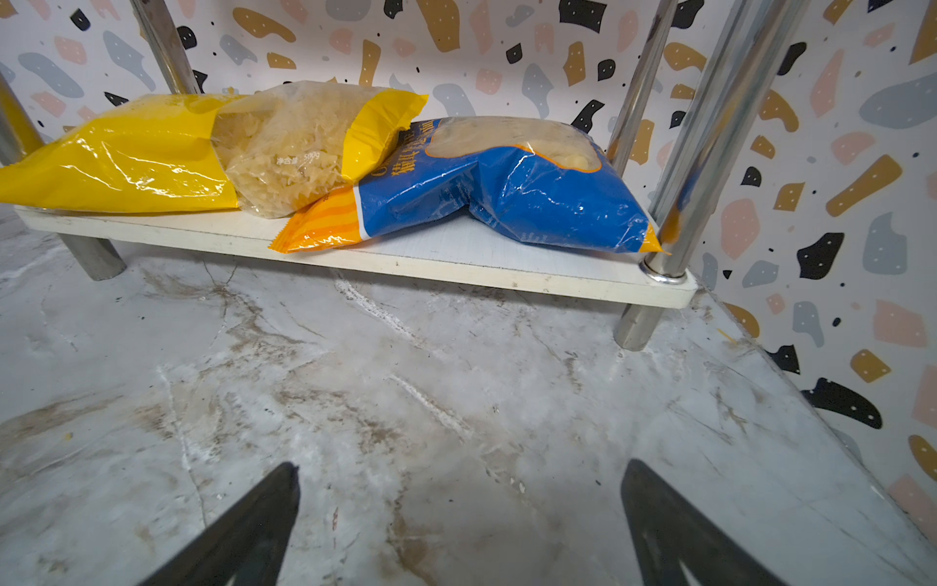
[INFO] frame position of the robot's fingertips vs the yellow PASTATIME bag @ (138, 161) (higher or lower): Lower
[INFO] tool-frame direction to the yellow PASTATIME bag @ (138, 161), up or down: Up
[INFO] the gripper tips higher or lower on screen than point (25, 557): Higher
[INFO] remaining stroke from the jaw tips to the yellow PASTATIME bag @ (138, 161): 18 centimetres
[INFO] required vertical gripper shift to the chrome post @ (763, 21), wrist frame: 12 centimetres up
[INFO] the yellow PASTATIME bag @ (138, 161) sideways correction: 22 centimetres left
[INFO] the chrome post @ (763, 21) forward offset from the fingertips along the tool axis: 12 centimetres
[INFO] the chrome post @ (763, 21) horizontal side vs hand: Right
